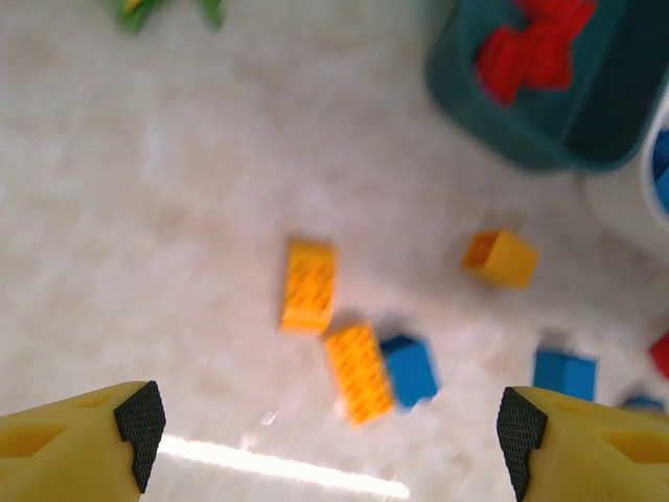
**Question:** When swapping the red lego seen at (661, 347) and the yellow lego seen at (353, 352), which object travels toward the right of the frame: the red lego seen at (661, 347) or the yellow lego seen at (353, 352)?
**Answer:** the yellow lego

**Question:** Which direction, left or right in the image, do you nudge the red lego seen at (661, 347) to move it nearer the blue brick seen at (405, 355)?
**Answer:** left

**Question:** Scanning the image from right to left, would you reach the blue brick seen at (405, 355) after or before the gripper?
**Answer:** before

